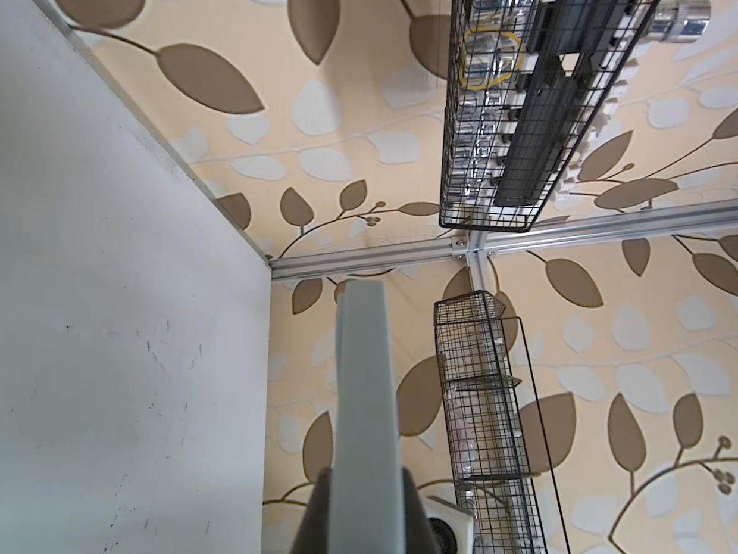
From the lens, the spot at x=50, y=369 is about 29.5 centimetres away.
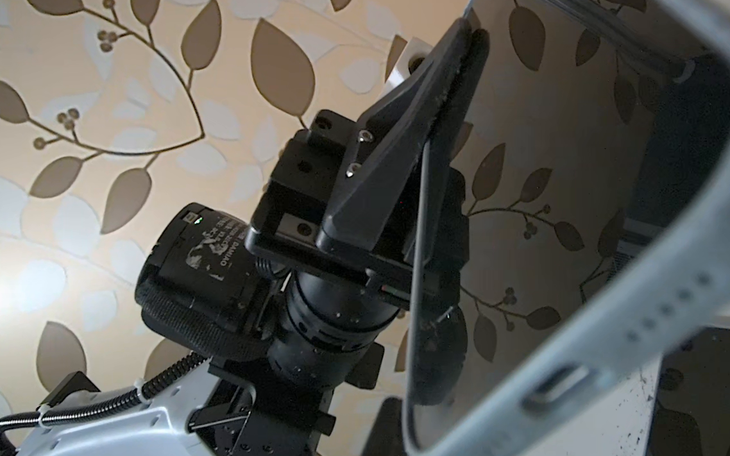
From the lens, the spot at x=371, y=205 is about 15.6 centimetres away.
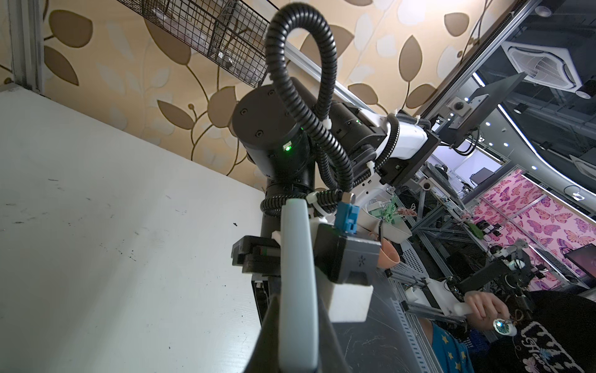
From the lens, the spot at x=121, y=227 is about 41.3 centimetres away.
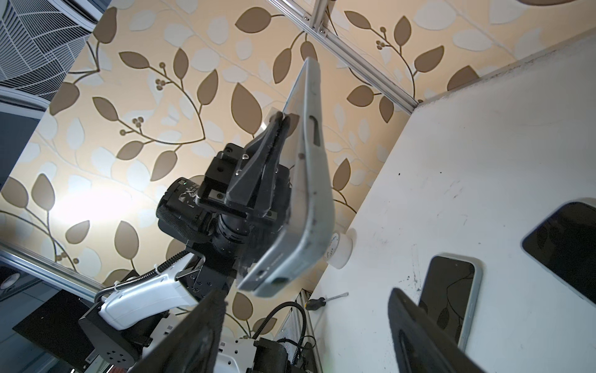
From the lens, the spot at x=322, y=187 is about 7.9 centimetres away.
